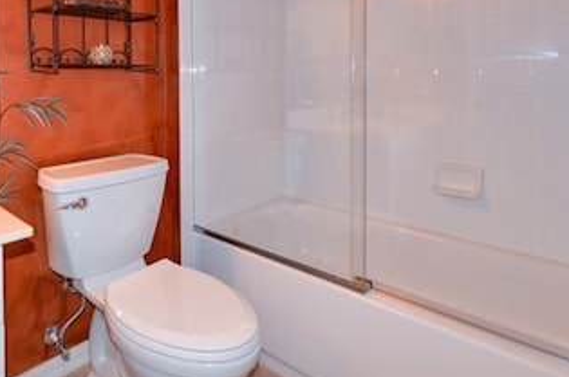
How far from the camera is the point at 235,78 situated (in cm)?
203

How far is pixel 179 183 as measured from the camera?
1.83 m

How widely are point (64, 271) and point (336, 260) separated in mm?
995

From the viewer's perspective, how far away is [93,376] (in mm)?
1532

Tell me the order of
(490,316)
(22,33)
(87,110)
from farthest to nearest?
(490,316)
(87,110)
(22,33)

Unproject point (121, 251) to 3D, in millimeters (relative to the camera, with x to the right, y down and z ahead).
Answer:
(-569, 218, 1462)

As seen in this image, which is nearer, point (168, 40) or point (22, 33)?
point (22, 33)

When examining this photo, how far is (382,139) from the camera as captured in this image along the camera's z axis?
7.16 feet

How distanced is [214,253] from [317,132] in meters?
0.86

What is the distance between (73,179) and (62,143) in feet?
0.93

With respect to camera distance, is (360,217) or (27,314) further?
(360,217)

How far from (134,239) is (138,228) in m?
0.04

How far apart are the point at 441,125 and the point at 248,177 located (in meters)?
0.86

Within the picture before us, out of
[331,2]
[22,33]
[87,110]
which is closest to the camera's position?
[22,33]

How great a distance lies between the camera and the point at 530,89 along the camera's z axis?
1.84m

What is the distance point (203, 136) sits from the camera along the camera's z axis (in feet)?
6.21

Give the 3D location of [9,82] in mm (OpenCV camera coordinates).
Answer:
(-888, -341, 1232)

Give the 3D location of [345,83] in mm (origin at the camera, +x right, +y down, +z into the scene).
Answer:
(270, -520, 2211)

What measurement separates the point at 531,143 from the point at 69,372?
6.32 feet

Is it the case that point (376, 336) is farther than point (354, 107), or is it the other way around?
point (354, 107)

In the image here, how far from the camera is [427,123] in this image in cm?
207

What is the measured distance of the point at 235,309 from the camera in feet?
4.22

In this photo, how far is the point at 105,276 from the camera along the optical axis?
144 centimetres
